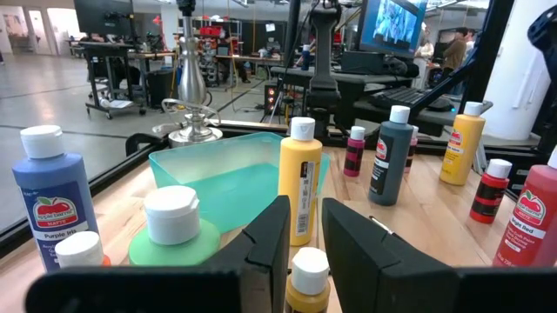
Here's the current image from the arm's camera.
Considering only the image's vertical axis, the way the small yellow-bodied bottle at (309, 277) lies from the taller yellow bottle at (300, 183) is down.
Pushing the small yellow-bodied bottle at (309, 277) to the taller yellow bottle at (300, 183) moves it, in depth from the camera, farther
